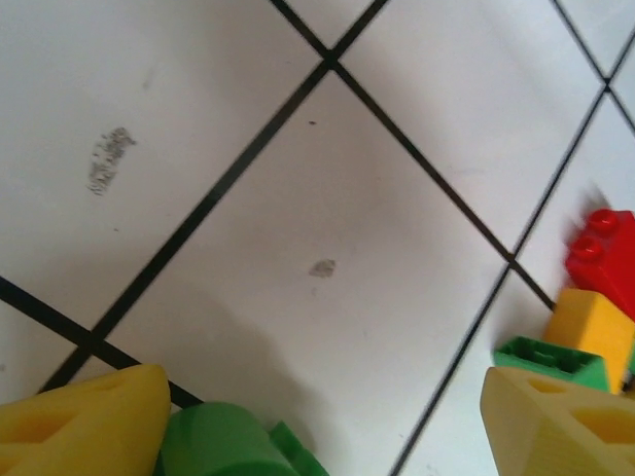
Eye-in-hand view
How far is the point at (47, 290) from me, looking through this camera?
Depth: 3.6 in.
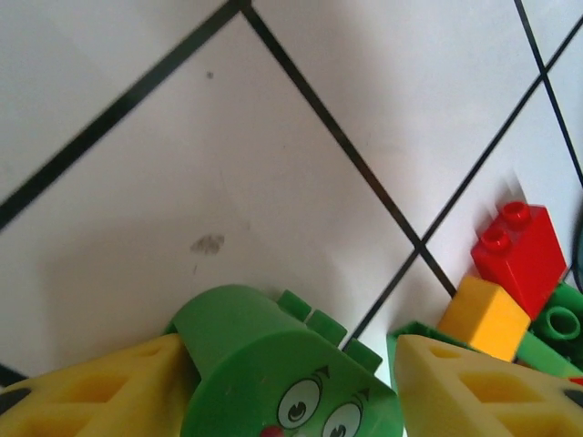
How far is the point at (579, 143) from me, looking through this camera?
Depth: 7.1 in.
